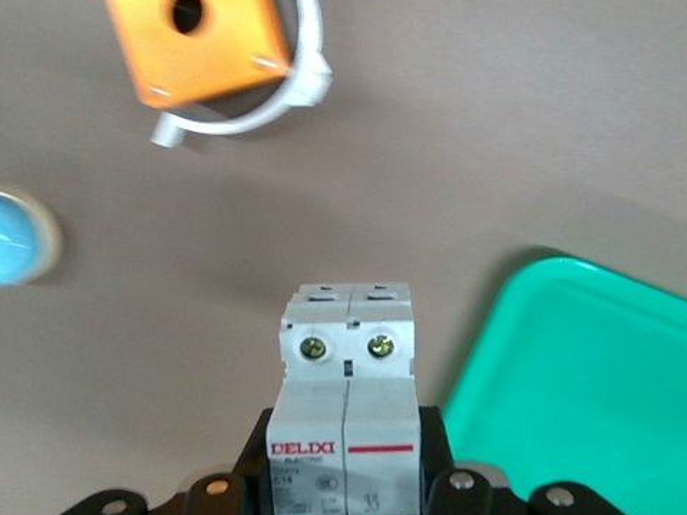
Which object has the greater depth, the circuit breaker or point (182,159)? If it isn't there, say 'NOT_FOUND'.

point (182,159)

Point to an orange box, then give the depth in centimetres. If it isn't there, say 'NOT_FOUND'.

(191,9), 27 centimeters

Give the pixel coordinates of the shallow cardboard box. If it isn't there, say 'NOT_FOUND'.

NOT_FOUND

